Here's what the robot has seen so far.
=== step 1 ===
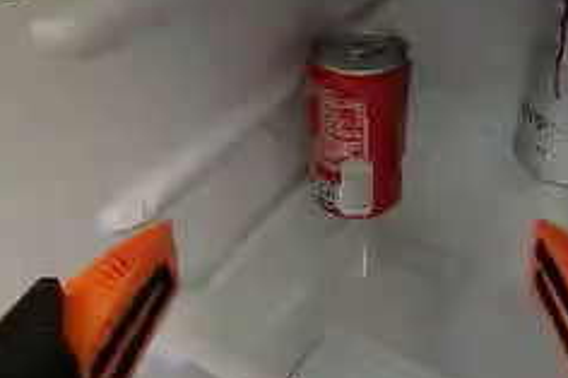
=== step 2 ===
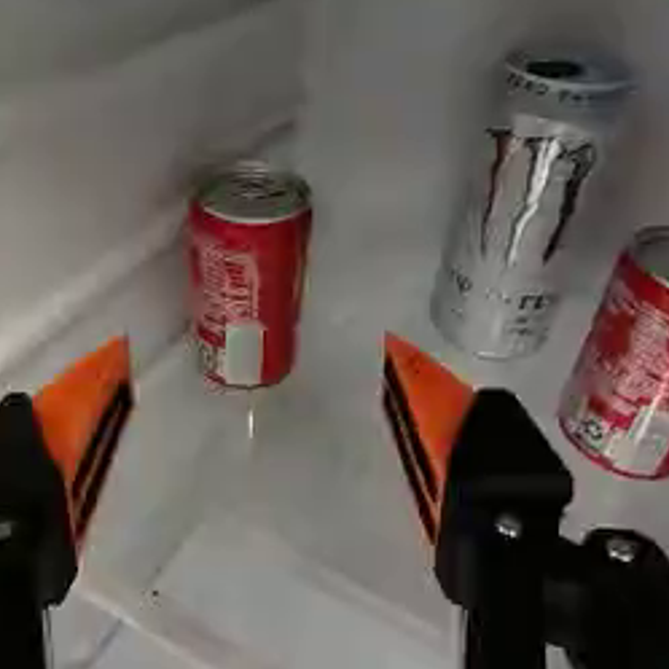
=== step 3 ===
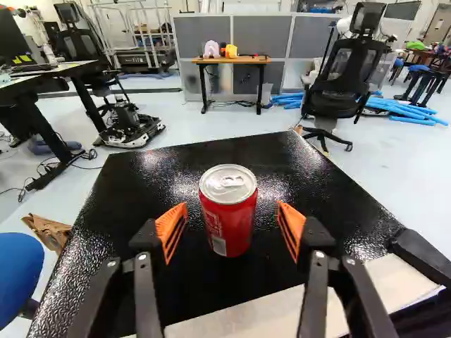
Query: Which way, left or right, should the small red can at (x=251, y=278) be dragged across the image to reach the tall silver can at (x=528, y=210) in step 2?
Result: right
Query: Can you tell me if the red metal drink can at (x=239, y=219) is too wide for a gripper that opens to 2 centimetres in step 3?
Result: Yes.
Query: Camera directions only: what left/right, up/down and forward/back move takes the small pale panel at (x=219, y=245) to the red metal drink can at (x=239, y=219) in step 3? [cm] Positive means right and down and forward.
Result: [2, -4, -3]
